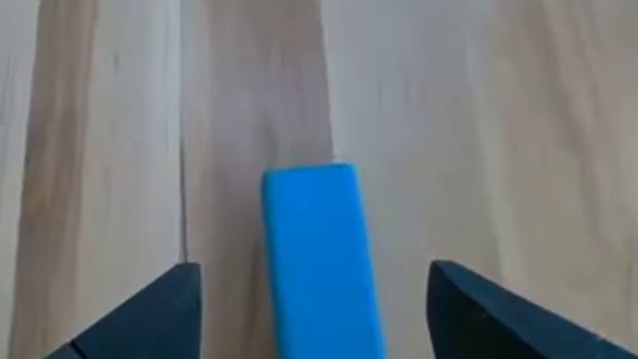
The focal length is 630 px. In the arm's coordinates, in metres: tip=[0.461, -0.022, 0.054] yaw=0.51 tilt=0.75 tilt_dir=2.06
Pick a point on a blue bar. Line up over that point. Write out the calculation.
Blue bar: pixel (320, 323)
Spot straight below the gripper: (300, 326)
Error right in the picture ≈ 0.005 m
Error up in the picture ≈ 0.001 m
Picture right, in the arm's axes = (cos(yaw), sin(yaw)) = (cos(0.51), sin(0.51)) = (0.873, 0.488)
Picture up, in the arm's axes = (-sin(yaw), cos(yaw)) = (-0.488, 0.873)
Move = error right × picture right + error up × picture up = 0.005 × (0.873, 0.488) + 0.001 × (-0.488, 0.873) = (0.004, 0.003) m
Target = tip + move = (0.461, -0.022) + (0.004, 0.003) = (0.465, -0.019) m
Length of the move = √(0.004² + 0.003²) = 0.005 m
Already lined up (within 0.02 m)? 0.005 < 0.02, so yes
